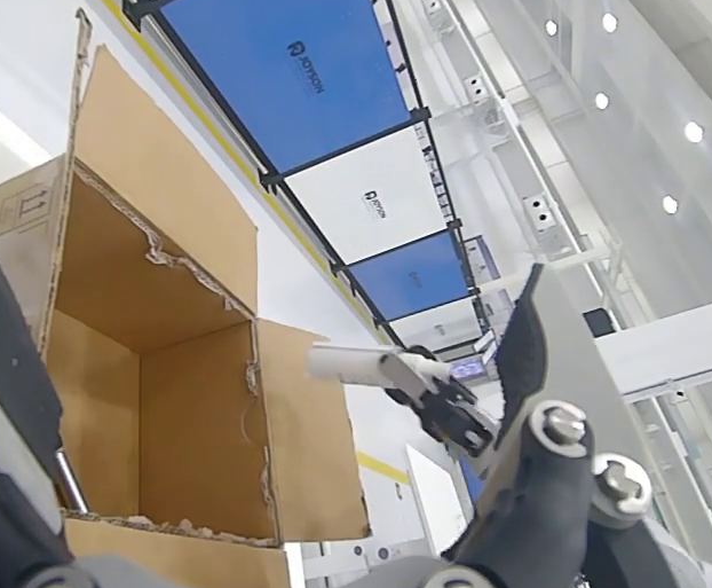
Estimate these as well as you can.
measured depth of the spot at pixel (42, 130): 1.6 meters.
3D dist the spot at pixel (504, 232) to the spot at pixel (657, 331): 1.9 meters.
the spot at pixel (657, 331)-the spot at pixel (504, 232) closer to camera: The spot at pixel (657, 331).
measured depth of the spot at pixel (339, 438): 0.6 meters.
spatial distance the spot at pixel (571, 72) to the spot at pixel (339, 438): 7.8 meters.
